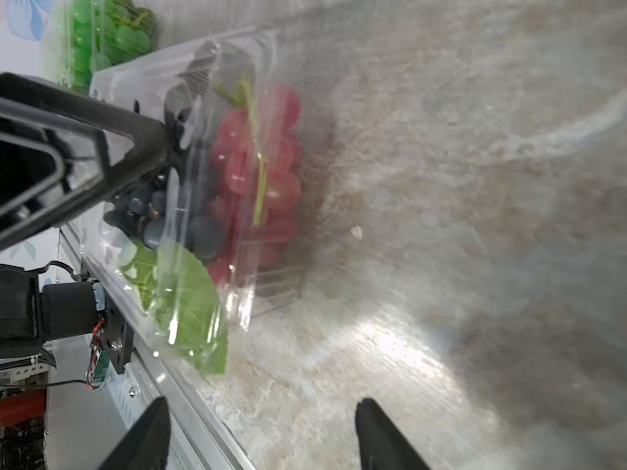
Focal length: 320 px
Q: How far forward must the end effector still travel before its fingertips come level with the container at pixel column 100, row 32? No need to be exact.
A: That'd be 287 millimetres.
Q: How far should the hand move laterally to line up with the container at pixel column 100, row 32? No need to be exact.
A: 171 millimetres to the left.
Q: From the gripper's perspective, how far above or below its aim is the container at pixel column 100, row 32? No need to be exact.
A: Jog 114 millimetres up.
